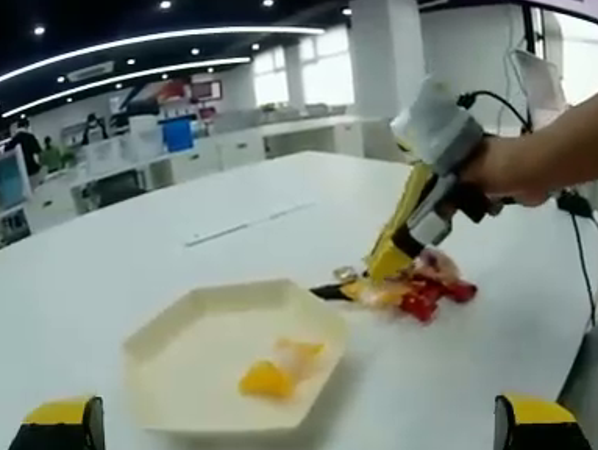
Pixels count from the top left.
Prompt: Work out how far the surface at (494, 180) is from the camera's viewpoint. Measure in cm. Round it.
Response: Approximately 26 cm.

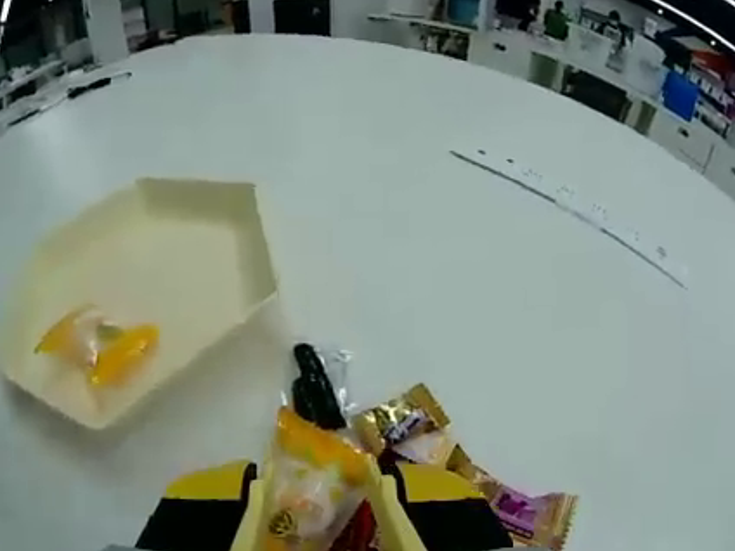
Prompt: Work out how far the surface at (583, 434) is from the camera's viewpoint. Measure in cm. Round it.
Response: Approximately 17 cm.

